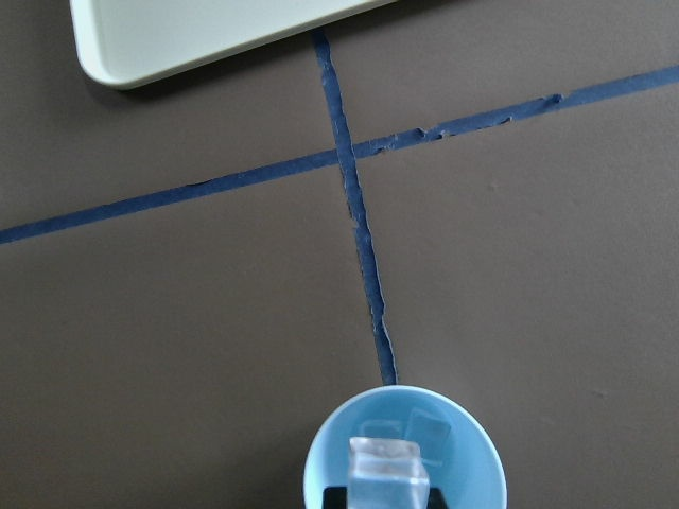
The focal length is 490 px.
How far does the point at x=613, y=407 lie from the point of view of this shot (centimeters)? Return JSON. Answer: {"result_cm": 25.7}
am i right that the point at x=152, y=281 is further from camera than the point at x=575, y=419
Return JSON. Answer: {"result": true}
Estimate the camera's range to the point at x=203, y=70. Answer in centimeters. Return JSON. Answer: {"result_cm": 32.4}
